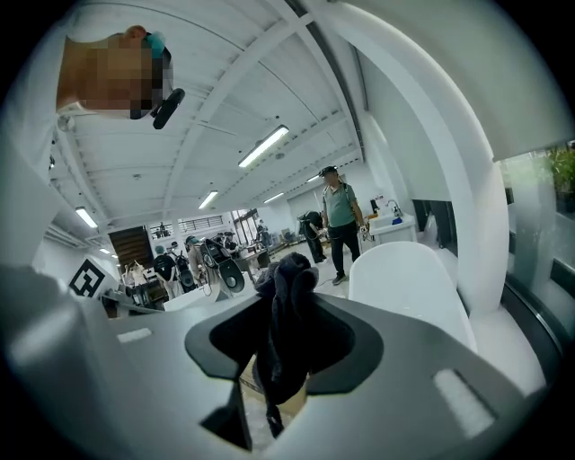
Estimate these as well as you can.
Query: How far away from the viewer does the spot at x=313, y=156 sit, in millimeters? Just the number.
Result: 3761
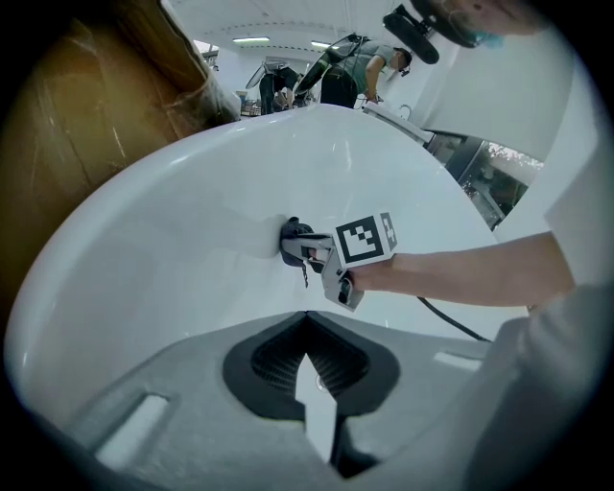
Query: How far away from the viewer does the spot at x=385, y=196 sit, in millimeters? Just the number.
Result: 658
